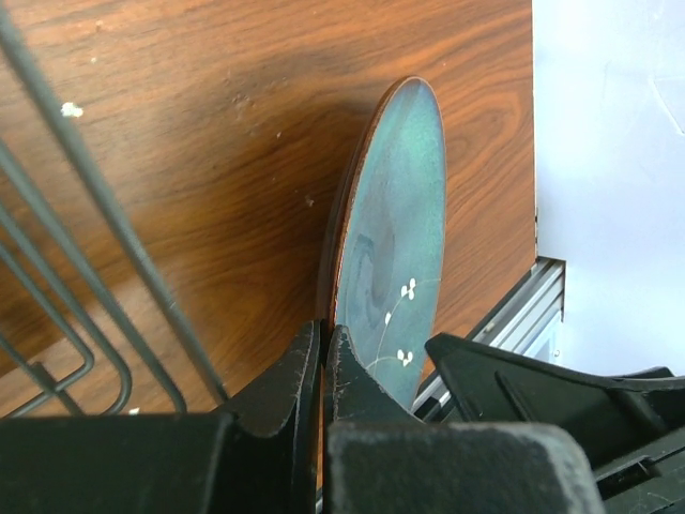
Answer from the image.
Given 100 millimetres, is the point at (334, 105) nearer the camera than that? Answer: No
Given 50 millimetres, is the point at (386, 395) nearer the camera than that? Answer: No
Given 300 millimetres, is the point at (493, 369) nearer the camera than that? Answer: Yes
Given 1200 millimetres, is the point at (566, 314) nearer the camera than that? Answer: Yes
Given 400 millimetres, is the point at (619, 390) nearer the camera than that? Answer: Yes
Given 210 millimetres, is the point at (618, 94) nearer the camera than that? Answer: No
